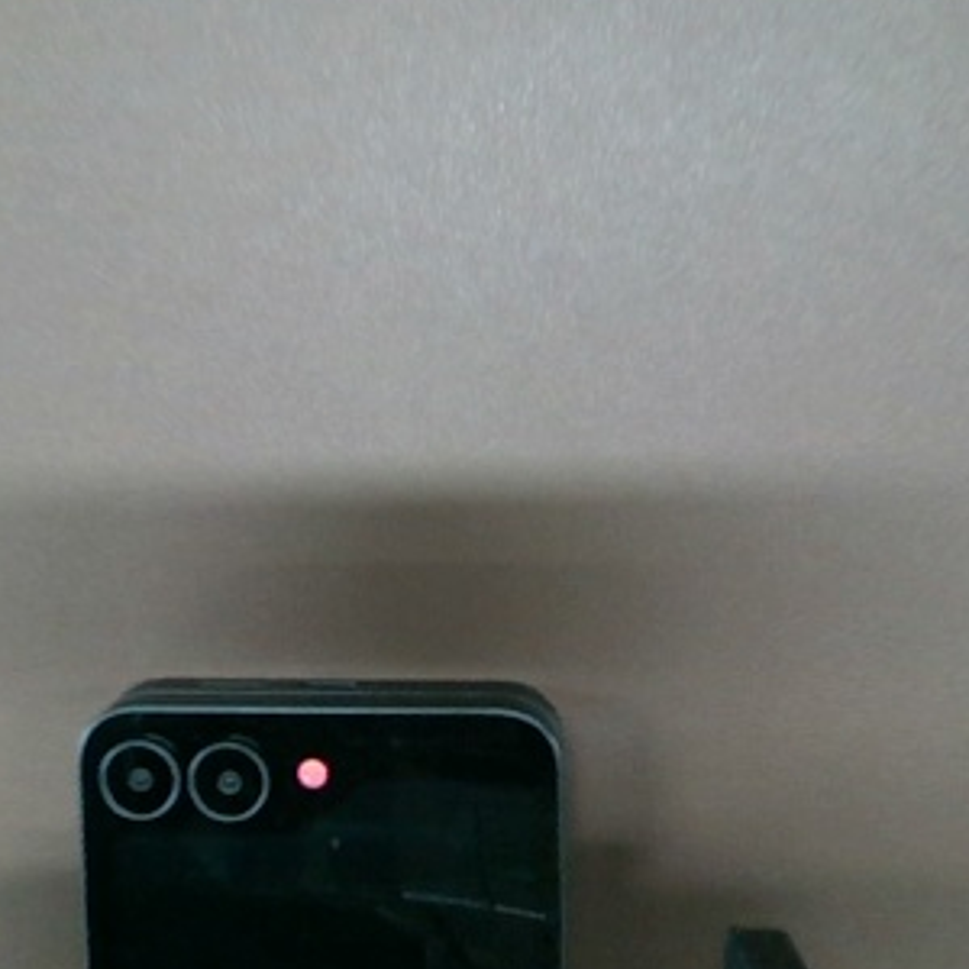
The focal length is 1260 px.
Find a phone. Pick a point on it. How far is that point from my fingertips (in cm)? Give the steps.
Where the fingertips would meet: at (357, 955), depth ≈ 16.4 cm
Phone: at (321, 864), depth ≈ 17.0 cm
Ahead = object depth - fingertip depth = 17.0 - 16.4 = 0.6 cm
Right of the fingertips ≈ -0.5 cm
Down from the fingertips ≈ -1.0 cm
Total distance = √(ahead² + right² + down²) = √(0.6² + (-0.5)² + (-1.0)²) = 1.3 cm
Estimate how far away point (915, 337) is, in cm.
18.0
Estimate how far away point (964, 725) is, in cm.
18.5
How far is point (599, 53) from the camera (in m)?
0.18
